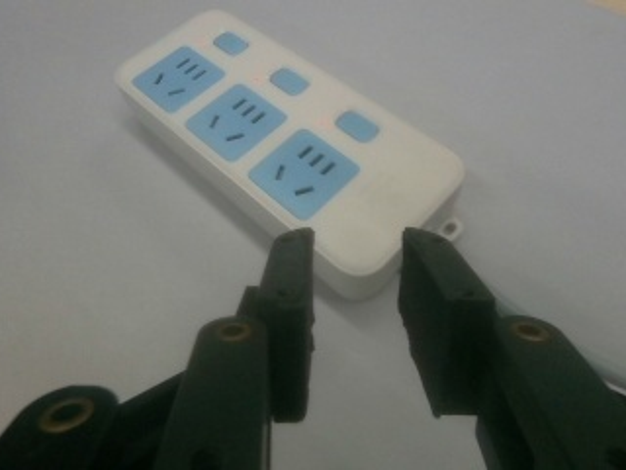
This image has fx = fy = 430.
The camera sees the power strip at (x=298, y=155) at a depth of 178mm.
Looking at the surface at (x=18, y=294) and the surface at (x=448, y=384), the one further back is the surface at (x=18, y=294).
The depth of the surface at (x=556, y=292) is 175mm.
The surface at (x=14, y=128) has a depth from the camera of 237mm.
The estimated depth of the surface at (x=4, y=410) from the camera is 168mm.
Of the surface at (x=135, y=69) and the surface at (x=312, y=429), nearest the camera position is the surface at (x=312, y=429).
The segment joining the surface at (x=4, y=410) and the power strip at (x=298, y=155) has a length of 154mm.
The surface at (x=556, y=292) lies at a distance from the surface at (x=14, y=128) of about 287mm.
